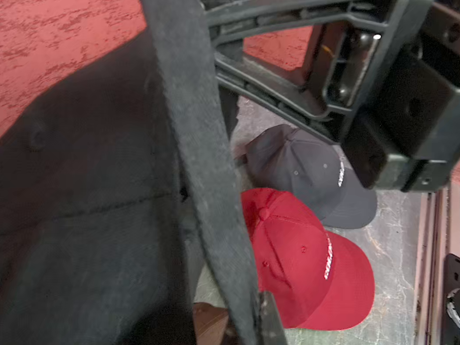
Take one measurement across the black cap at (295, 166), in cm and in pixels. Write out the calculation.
Real span ≈ 27.9 cm
Opposite edges: (251, 141), (375, 213)
Span in the image = √((375 - 251)² + (213 - 141)²) = 143 px
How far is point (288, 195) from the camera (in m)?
0.45
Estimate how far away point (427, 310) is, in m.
0.47
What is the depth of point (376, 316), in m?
0.45
